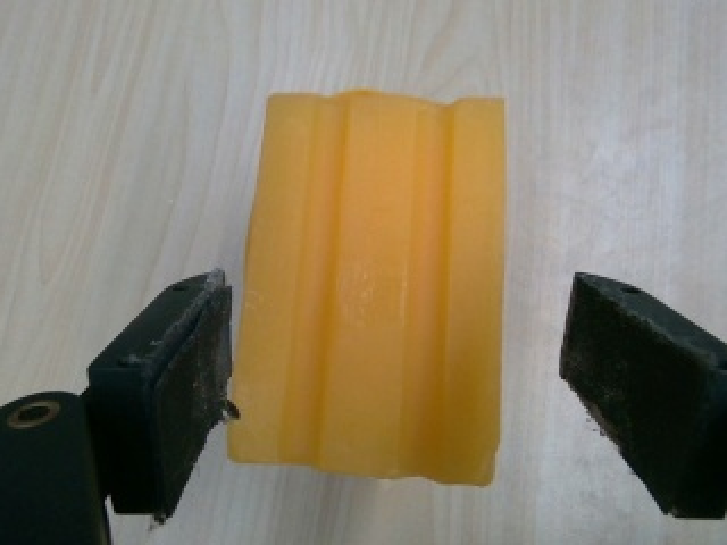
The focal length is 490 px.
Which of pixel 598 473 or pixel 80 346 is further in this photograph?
pixel 80 346

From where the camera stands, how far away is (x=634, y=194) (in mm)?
222

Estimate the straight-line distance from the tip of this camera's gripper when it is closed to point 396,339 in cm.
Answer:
1.9

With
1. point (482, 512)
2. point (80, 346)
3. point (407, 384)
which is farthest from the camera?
point (80, 346)

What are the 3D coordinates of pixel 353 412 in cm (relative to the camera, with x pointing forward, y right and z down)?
(12.7, -0.3, 3.6)

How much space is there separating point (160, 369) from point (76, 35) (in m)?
0.262

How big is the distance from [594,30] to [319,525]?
25.9 cm

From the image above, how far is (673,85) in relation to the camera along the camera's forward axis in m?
0.232

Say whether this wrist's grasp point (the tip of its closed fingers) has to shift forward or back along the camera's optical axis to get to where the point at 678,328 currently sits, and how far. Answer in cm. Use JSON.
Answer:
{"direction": "back", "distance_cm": 3.8}

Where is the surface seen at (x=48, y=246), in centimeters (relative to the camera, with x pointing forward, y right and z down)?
(23.2, -15.1, -1.2)

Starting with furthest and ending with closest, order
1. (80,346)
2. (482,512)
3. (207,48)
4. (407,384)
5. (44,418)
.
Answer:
(207,48), (80,346), (482,512), (407,384), (44,418)

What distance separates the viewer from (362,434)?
0.413 ft

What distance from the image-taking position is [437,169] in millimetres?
139

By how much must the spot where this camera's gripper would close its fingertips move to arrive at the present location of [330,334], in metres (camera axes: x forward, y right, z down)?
(0.017, -0.016, 0.009)

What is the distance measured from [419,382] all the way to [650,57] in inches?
8.20

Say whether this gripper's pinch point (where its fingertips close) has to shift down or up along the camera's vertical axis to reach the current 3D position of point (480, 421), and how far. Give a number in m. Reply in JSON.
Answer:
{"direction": "down", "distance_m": 0.030}

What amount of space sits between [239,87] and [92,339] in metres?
0.139

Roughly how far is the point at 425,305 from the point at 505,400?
0.098 m

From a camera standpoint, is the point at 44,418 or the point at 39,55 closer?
the point at 44,418

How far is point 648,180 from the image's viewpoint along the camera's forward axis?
0.223m

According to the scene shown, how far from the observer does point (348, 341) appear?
130mm

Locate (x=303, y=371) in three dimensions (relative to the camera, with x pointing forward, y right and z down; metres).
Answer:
(0.130, -0.016, 0.026)

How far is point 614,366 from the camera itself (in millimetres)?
85

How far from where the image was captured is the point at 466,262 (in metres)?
0.132

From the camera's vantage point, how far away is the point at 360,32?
0.245 m

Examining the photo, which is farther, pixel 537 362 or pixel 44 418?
pixel 537 362

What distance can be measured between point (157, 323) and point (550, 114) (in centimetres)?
21.3
